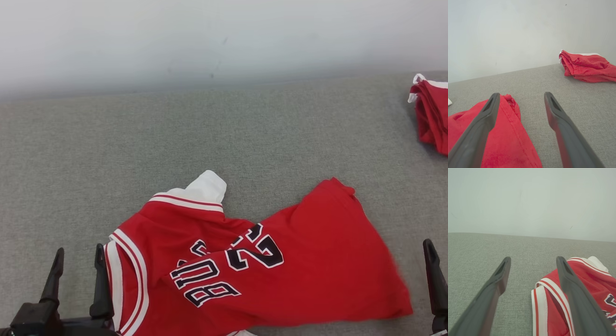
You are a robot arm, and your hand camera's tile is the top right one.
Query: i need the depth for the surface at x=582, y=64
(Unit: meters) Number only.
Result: 0.303
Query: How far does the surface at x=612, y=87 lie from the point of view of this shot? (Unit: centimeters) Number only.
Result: 28.9
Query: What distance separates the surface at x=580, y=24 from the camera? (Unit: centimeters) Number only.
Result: 55.7
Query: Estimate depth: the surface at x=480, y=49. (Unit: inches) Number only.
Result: 23.2
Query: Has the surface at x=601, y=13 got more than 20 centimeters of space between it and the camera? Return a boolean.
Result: true
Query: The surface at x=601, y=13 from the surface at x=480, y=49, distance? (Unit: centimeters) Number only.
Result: 60.1
